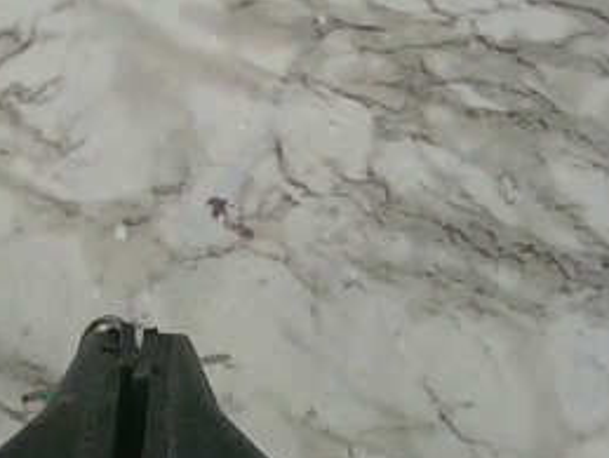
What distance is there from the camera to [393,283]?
36.3cm

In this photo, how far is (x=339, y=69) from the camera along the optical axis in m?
0.374

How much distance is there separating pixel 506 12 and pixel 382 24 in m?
0.047

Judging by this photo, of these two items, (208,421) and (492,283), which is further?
(492,283)

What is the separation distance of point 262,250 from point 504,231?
94 mm

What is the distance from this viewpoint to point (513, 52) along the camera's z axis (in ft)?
1.171

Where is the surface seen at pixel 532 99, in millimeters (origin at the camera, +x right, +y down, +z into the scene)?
(83, -48, 354)

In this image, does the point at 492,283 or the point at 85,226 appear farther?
the point at 85,226

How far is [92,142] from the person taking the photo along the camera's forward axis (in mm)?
401

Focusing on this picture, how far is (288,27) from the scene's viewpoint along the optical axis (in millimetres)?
380

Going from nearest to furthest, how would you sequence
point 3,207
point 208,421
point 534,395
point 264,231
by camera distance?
1. point 208,421
2. point 534,395
3. point 264,231
4. point 3,207

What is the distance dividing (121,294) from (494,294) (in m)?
0.154

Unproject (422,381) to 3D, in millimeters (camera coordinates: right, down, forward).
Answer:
(44, 58, 359)

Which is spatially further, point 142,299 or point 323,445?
point 142,299

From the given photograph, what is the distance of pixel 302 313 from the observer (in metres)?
0.372

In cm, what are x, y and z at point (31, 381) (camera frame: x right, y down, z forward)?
(-12.2, 6.9, 40.3)

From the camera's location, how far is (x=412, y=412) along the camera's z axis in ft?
1.177

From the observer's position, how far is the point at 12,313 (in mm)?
407

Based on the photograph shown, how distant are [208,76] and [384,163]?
84 millimetres

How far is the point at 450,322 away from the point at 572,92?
0.313 feet

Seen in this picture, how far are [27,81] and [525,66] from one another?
216mm

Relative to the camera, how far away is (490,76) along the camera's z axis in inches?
14.12

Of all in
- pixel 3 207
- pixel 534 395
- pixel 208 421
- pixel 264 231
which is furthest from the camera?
pixel 3 207
